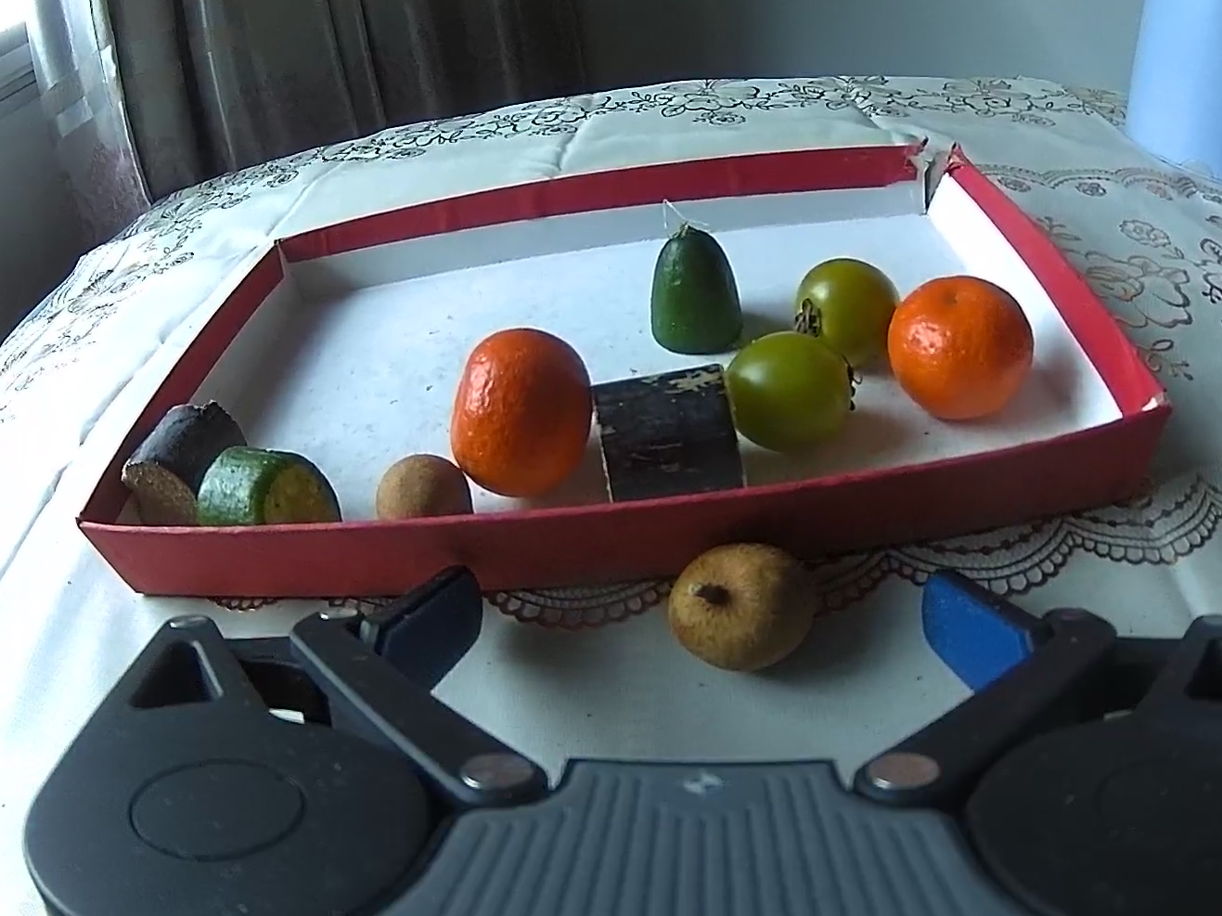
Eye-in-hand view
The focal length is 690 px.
If you read the image row by row starting at the bottom edge, which of the dark green fruit at (696, 294) or the dark block at (671, 436) comes up first?
Options: the dark green fruit | the dark block
the dark block
Measured horizontally, which side edge of the photo is a longer distance from the shallow red tray at (815, 496): right or left?
Options: right | left
left
Seen from the camera, is the motion left or right when the hand shifts sideways from where the dark block at (671, 436) is to where the small brown fruit at (422, 489) is?
Options: right | left
left
Suppose a fan blew on the small brown fruit at (422, 489) from the side that faces the centre of the picture. Which way would it get pushed, left or right?
Options: left | right
left
